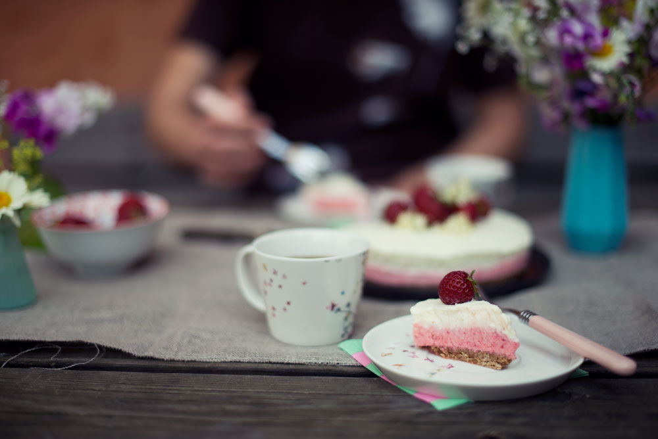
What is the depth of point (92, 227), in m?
1.01
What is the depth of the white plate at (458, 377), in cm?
63.0
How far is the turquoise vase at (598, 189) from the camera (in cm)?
109.1
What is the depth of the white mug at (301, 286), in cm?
73.3
